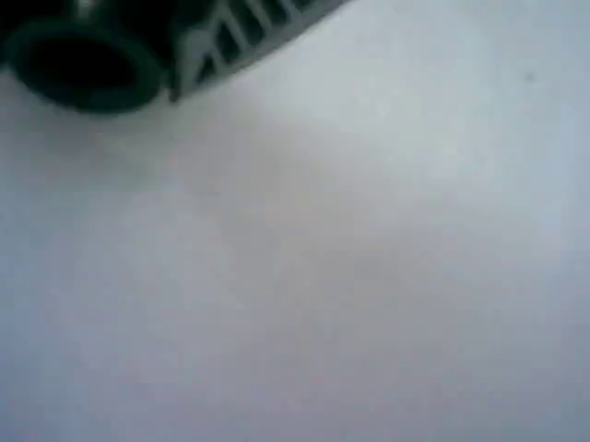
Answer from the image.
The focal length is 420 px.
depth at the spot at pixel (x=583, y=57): 4.5 in
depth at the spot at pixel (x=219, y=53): 3.2 in
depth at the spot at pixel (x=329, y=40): 4.5 in
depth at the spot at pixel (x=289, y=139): 5.0 in
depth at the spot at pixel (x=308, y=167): 5.2 in
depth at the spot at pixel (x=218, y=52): 3.2 in
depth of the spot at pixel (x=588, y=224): 5.4 in
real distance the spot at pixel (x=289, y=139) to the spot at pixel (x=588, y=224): 4.0 in
